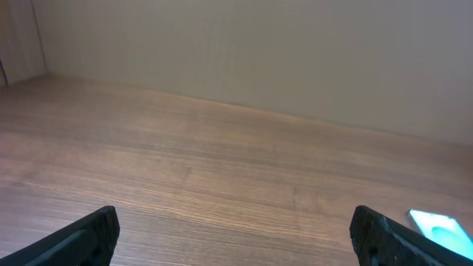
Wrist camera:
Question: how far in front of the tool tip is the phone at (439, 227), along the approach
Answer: 177 millimeters.

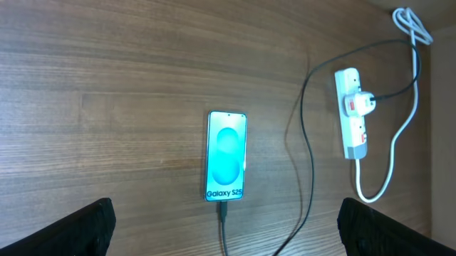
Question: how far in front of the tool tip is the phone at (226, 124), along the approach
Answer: 276 millimeters.

